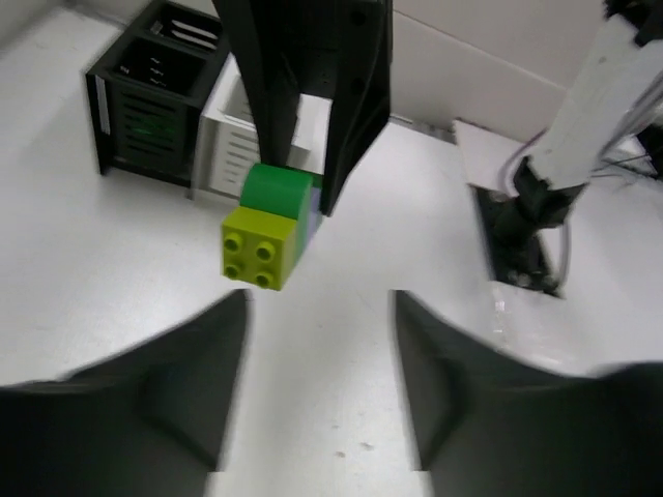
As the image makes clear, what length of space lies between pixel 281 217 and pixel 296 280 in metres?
0.273

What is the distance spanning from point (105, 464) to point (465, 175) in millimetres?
730

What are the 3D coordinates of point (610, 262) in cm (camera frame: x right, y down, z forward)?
(48.7, 1.5, 70.7)

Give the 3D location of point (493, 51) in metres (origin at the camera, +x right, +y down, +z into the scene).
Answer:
(0.286, -0.365, 0.722)

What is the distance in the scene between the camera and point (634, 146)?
1.072m

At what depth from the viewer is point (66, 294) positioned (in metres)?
0.372

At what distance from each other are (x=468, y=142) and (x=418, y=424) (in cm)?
76.4

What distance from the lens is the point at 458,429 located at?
0.230ft

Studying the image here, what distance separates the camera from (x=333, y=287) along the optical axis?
0.479m

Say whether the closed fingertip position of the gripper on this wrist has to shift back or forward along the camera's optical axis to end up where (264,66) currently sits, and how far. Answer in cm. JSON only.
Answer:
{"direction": "forward", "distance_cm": 5.9}

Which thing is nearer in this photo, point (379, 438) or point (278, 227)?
point (278, 227)

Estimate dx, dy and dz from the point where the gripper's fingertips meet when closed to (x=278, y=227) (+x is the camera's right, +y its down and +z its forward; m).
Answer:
(-0.021, -0.029, 0.044)

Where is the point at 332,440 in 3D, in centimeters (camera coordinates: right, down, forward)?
(-0.2, 17.3, 37.5)

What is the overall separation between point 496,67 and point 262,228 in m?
0.728

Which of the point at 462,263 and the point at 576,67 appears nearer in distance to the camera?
the point at 462,263

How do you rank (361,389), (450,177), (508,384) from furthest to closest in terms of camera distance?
(450,177)
(361,389)
(508,384)

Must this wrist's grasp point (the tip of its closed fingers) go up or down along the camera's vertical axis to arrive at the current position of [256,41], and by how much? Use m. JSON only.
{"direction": "up", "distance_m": 0.120}

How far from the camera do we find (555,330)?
0.557 m

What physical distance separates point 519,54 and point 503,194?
25.7 centimetres

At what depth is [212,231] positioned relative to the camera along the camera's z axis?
18.43 inches

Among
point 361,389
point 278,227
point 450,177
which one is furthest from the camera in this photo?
point 450,177

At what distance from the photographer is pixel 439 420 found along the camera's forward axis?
0.082 m

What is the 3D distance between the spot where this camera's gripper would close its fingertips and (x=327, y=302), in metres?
0.317

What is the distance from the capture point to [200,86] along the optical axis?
405 millimetres

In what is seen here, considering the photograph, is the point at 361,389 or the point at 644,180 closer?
the point at 361,389

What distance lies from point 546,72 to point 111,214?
76.7cm

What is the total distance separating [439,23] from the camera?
69.0 cm
